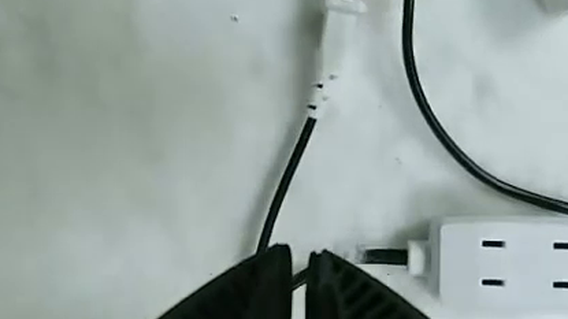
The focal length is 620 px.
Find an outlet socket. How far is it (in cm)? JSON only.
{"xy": [512, 263], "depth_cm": 19.1}
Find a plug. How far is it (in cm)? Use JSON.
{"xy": [333, 36], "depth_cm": 19.2}
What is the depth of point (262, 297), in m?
0.119
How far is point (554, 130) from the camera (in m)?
0.212
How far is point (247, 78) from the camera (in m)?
0.208
